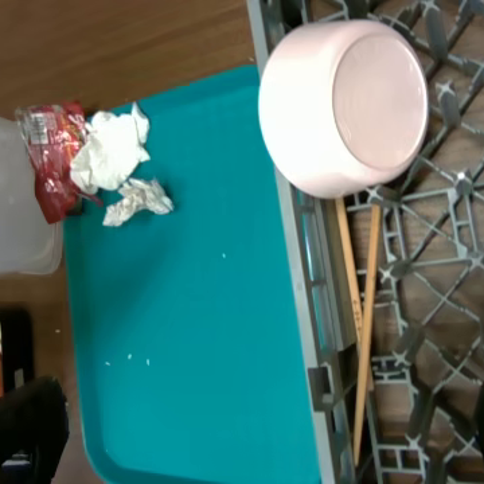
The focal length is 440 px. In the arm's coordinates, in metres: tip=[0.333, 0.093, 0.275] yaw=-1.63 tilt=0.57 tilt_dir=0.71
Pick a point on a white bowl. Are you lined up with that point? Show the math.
White bowl: at (343, 102)
Going straight down, the gripper lands at: (415, 276)
Error right in the image ≈ -0.029 m
Error up in the image ≈ 0.110 m
Image right, in the arm's axes = (cos(yaw), sin(yaw)) = (cos(-1.63), sin(-1.63)) = (-0.059, -0.998)
Image up, in the arm's axes = (-sin(yaw), cos(yaw)) = (0.998, -0.059)
Move = error right × image right + error up × image up = -0.029 × (-0.059, -0.998) + 0.110 × (0.998, -0.059) = (0.111, 0.022) m
Target = tip + move = (0.333, 0.093) + (0.111, 0.022) = (0.444, 0.115) m
Distance to move = √(0.111² + 0.022²) = 0.113 m
Lined up (within 0.02 m)? 0.113 ≥ 0.02, so no
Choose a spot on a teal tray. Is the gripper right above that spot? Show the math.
Teal tray: at (190, 369)
Going straight down, the gripper lands at: (415, 276)
Error right in the image ≈ -0.220 m
Error up in the image ≈ -0.106 m
Image right, in the arm's axes = (cos(yaw), sin(yaw)) = (cos(-1.63), sin(-1.63)) = (-0.059, -0.998)
Image up, in the arm's axes = (-sin(yaw), cos(yaw)) = (0.998, -0.059)
Move = error right × image right + error up × image up = -0.220 × (-0.059, -0.998) + (-0.106) × (0.998, -0.059) = (-0.093, 0.226) m
Target = tip + move = (0.333, 0.093) + (-0.093, 0.226) = (0.240, 0.319) m
Distance to move = √((-0.093)² + 0.226²) = 0.244 m
Lined up (within 0.02 m)? 0.244 ≥ 0.02, so no
